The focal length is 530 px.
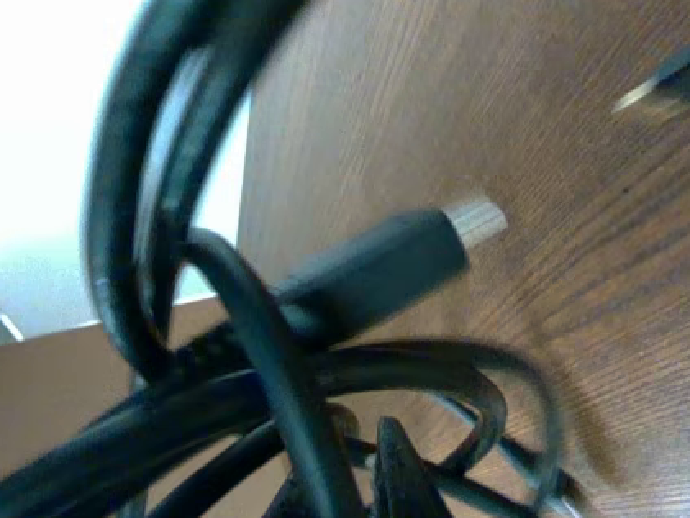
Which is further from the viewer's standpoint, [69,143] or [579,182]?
[69,143]

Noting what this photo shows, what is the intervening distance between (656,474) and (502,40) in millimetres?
178

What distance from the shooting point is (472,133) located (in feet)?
0.818

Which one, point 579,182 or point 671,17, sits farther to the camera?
point 579,182

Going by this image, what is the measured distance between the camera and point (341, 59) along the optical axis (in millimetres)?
370

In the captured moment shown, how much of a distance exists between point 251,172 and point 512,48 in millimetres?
514

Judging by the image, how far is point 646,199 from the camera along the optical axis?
0.170m

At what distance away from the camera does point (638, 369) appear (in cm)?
18.6

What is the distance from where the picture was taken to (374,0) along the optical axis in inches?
12.28

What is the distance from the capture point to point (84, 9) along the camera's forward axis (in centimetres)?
46.3

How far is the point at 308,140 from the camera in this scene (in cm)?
46.4

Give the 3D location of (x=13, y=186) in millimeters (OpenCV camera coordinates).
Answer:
(-381, -84, 620)

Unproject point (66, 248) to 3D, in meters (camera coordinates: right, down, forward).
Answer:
(-0.389, -0.015, 0.754)

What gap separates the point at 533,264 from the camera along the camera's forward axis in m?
0.227

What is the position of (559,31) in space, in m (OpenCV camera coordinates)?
(0.078, -0.083, 0.190)

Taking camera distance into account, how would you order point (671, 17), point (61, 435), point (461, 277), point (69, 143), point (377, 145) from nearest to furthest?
1. point (671, 17)
2. point (461, 277)
3. point (377, 145)
4. point (69, 143)
5. point (61, 435)

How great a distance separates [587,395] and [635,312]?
47 millimetres

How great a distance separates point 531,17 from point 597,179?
6.8cm

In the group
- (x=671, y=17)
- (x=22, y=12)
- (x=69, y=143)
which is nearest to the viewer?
(x=671, y=17)

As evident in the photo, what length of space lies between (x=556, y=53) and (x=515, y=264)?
0.091 metres

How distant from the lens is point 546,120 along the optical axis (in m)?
0.204

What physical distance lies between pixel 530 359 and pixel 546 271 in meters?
0.047

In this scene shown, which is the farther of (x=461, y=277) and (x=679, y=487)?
(x=461, y=277)
